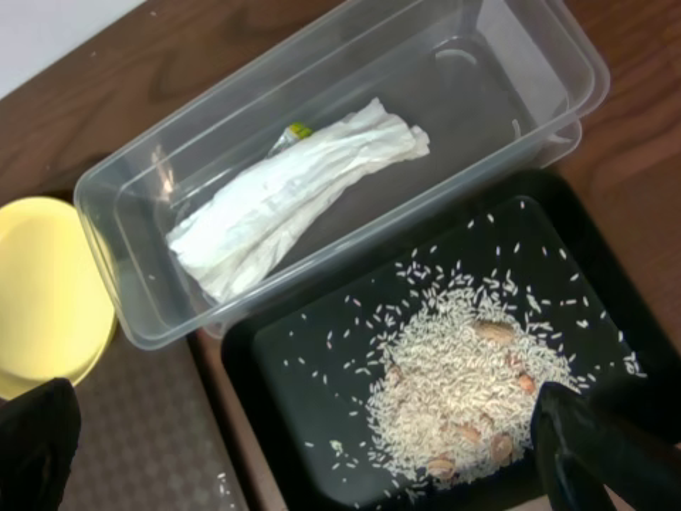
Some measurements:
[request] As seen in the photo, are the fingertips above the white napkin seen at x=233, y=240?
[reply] no
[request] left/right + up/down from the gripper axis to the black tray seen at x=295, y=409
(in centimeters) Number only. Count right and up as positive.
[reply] -0.4, -19.3
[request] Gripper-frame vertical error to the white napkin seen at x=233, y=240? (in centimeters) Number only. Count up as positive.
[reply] -6.5
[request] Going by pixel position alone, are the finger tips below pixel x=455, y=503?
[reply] no
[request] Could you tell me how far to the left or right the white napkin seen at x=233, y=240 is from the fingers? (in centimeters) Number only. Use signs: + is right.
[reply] -5.2
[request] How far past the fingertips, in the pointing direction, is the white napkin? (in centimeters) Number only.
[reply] 25.0
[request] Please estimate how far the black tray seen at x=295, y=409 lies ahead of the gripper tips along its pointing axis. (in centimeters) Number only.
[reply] 20.9
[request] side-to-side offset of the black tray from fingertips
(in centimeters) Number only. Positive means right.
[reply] -0.4
